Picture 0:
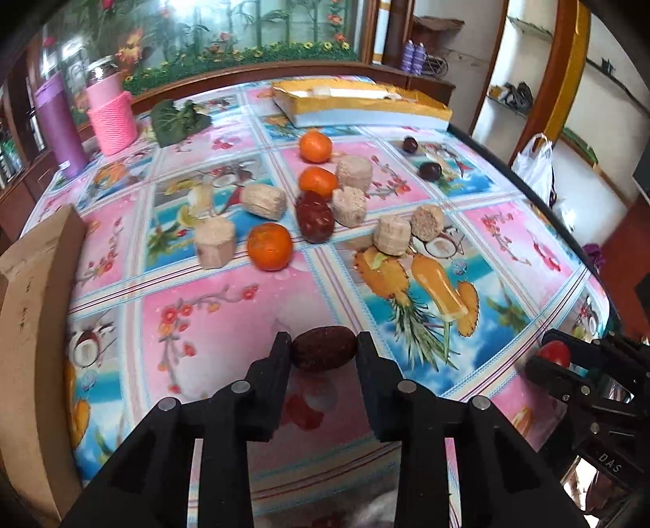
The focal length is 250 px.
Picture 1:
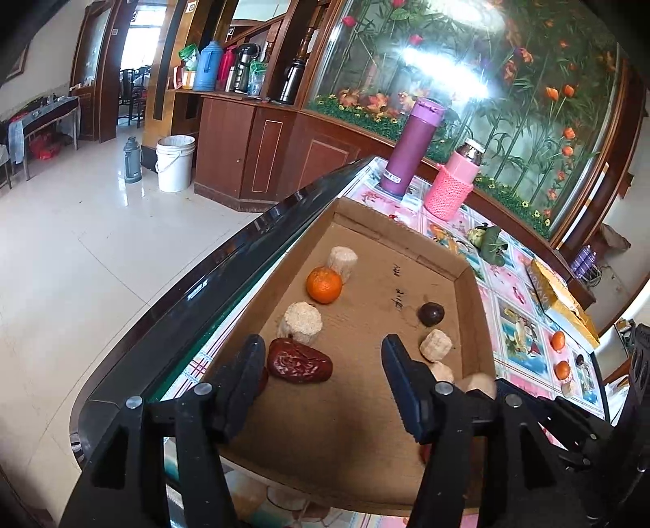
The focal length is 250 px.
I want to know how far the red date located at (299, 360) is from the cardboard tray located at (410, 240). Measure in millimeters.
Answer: ~227 mm
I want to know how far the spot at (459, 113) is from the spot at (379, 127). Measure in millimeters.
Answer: ~473 mm
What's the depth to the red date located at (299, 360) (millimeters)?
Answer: ~152 mm
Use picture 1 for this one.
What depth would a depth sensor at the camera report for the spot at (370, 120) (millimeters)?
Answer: ~1178 mm
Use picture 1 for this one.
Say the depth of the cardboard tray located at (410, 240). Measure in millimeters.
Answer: ~311 mm
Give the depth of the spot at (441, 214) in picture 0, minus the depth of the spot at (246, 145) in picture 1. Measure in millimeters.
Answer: -1084 mm
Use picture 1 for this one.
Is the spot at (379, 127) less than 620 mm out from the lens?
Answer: No
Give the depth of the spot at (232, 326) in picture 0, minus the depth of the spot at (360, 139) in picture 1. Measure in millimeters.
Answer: -1061 mm
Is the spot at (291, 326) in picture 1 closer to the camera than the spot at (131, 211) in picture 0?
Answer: Yes
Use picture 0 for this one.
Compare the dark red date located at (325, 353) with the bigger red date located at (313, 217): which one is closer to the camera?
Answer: The dark red date
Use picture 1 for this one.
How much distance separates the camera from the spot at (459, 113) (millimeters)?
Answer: ~1008 mm
